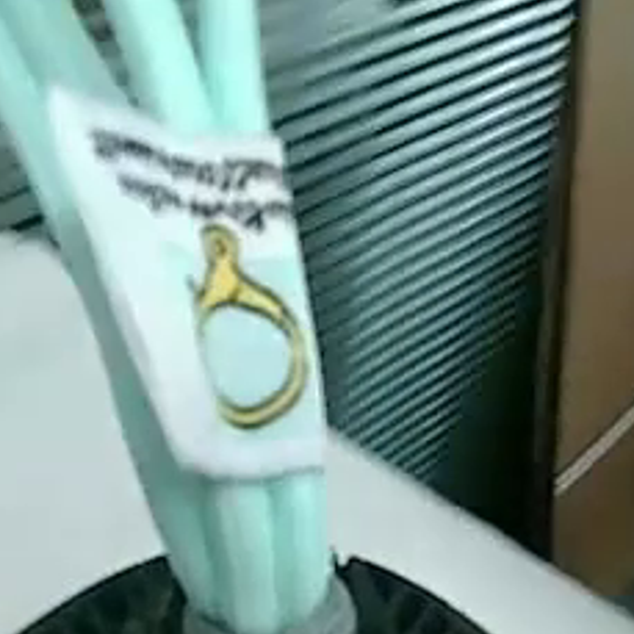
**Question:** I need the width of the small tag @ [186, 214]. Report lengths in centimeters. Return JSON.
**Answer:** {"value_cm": 2}

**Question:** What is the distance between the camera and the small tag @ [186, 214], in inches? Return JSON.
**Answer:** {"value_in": 4}

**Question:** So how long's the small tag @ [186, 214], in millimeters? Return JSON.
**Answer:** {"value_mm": 31}

